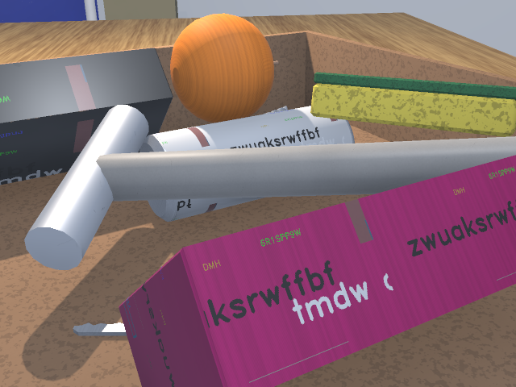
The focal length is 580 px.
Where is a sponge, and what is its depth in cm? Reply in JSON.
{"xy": [416, 103], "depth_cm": 29.6}
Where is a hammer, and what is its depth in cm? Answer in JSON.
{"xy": [228, 176], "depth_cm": 27.9}
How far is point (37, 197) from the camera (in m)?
0.39
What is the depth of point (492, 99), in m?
0.28
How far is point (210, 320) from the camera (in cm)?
13.7
